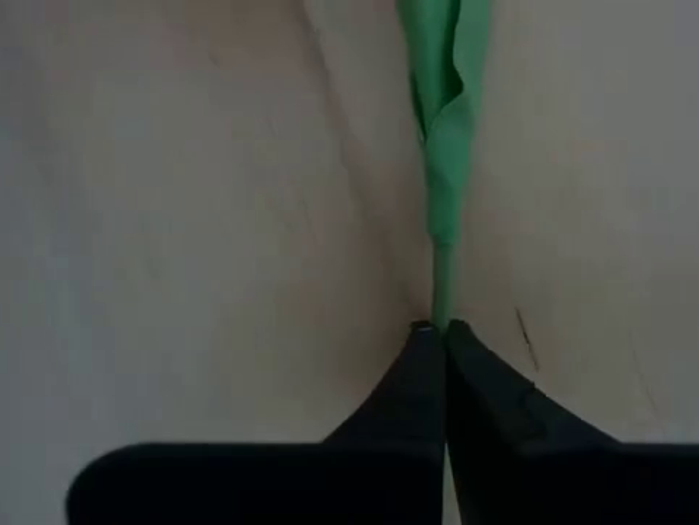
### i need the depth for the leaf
~10.1 cm

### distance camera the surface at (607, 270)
~10.0 cm

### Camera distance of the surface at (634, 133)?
~9.6 cm

